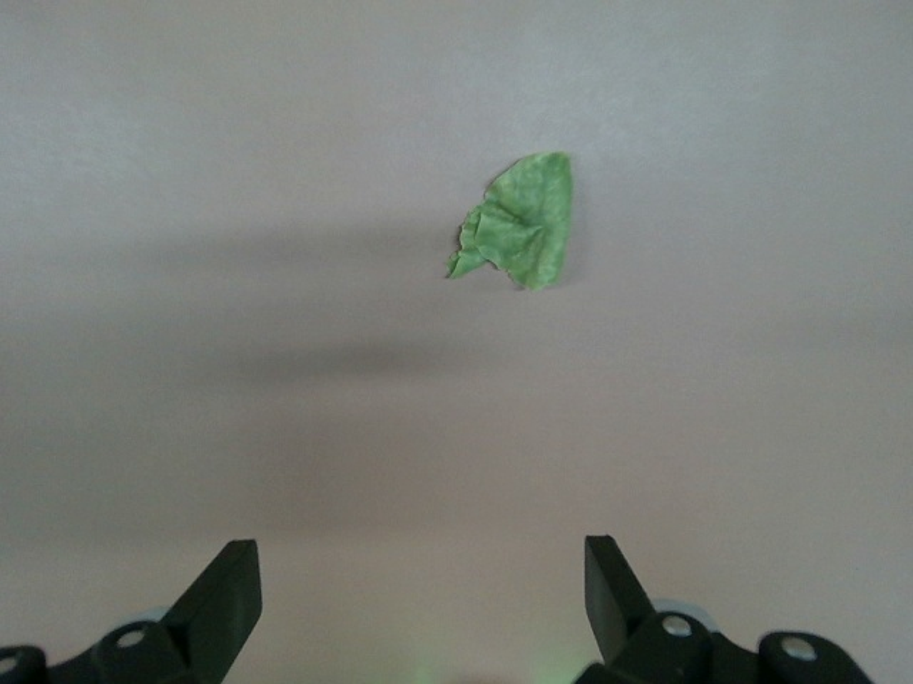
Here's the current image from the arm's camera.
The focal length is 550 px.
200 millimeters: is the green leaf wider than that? no
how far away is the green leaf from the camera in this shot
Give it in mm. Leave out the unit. 475
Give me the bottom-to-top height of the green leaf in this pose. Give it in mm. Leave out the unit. 25
